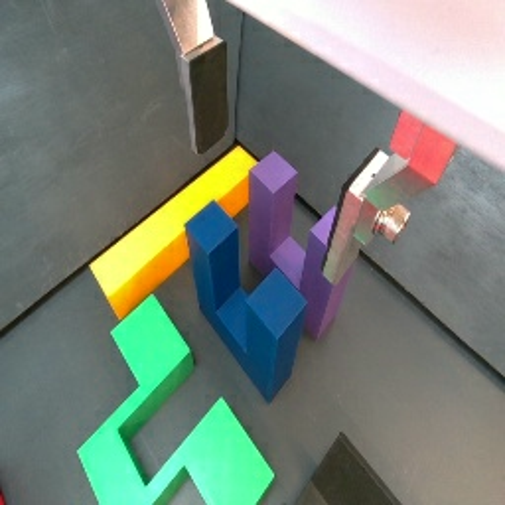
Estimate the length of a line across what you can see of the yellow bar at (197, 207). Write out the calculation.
True size ≈ 19.9 cm
Endpoints: (105, 292), (252, 158)
Size in pixels = √((252 − 105)² + (292 − 158)²) = 199 px
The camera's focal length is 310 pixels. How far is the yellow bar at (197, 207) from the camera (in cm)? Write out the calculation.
Distance = focal length × true size ÷ size in pixels = 310 × 19.9 ÷ 199 = 31.0 cm
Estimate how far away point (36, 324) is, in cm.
31.1
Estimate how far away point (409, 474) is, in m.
0.251
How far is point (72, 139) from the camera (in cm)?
32.6
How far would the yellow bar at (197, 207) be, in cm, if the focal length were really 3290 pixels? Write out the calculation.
Distance = focal length × true size ÷ size in pixels = 3290 × 19.9 ÷ 199 = 329.0 cm
